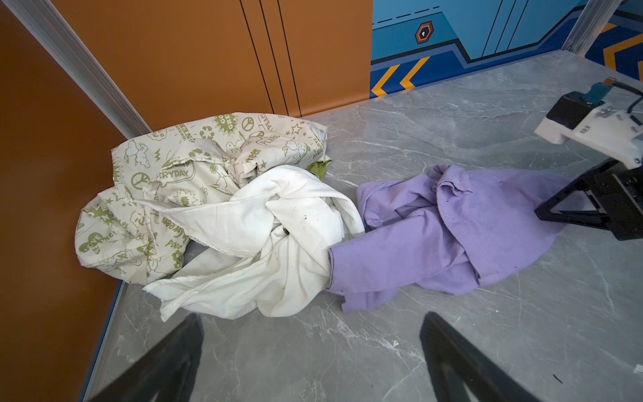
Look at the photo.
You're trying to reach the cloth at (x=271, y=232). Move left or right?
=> Left
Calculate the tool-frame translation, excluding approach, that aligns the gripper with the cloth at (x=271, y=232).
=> Left 2.3 inches and down 3.7 inches
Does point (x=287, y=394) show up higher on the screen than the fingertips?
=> No
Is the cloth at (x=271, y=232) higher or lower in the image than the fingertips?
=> Higher
